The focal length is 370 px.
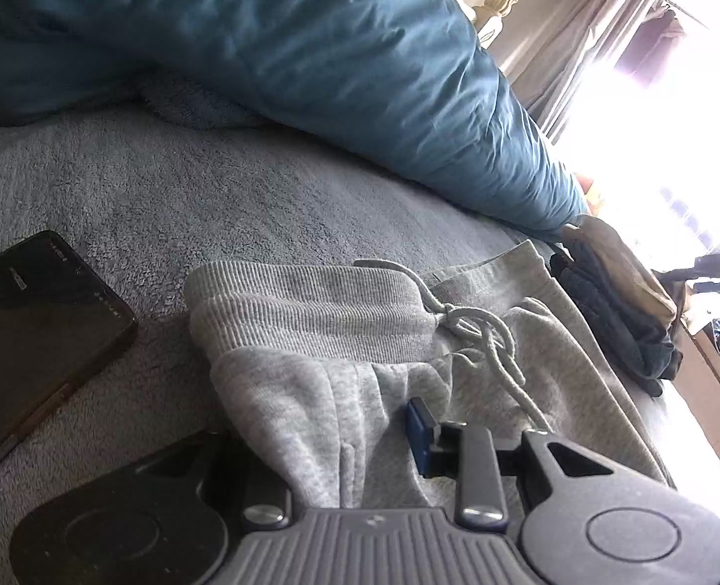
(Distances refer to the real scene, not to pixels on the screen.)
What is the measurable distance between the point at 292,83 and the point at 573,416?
0.909 ft

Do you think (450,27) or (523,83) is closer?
(450,27)

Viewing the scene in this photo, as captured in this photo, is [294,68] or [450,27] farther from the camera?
[450,27]

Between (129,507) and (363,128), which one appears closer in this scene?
(129,507)

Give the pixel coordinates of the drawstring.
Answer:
[475, 328]

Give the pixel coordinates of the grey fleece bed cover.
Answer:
(181, 178)

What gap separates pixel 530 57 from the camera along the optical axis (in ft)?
3.764

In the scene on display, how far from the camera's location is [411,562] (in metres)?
0.045

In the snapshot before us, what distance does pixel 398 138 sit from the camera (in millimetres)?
332

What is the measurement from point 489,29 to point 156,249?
1.237 meters

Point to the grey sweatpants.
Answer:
[370, 338]

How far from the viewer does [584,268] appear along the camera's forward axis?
474mm

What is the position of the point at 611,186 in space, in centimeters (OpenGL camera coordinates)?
(146.0, 64.9, -174.2)

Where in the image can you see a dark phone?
[38, 338]

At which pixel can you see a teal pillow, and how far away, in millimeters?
(320, 74), 237 millimeters

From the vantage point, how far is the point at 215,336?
3.83 inches

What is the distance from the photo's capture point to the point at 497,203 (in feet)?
1.602

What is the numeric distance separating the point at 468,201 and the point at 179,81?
37.1 cm

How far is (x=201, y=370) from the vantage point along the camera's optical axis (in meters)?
0.122

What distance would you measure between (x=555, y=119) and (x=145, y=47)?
1531 millimetres

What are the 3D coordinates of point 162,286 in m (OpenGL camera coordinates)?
(-0.081, 0.004, -0.136)

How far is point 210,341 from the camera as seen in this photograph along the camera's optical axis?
0.097 m
